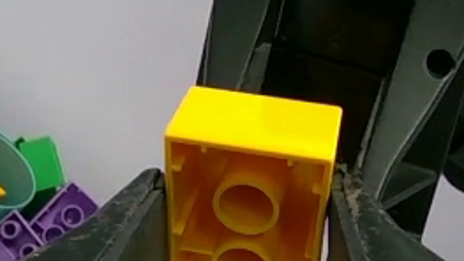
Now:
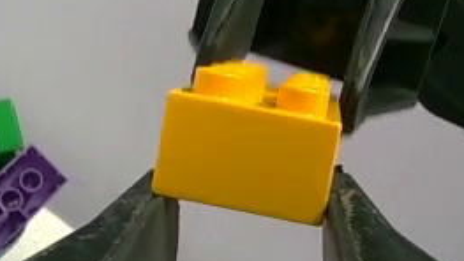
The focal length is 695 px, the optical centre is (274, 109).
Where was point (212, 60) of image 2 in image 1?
moved
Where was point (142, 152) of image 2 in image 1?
hidden
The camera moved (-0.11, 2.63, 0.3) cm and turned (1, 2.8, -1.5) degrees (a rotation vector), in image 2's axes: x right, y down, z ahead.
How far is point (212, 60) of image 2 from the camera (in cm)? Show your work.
Match in image 1: it moved, so can't triangulate
Depth by eye ~ 17.6 cm
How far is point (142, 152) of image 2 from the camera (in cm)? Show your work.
Match in image 1: hidden, so can't triangulate
Depth by eye ~ 66.2 cm
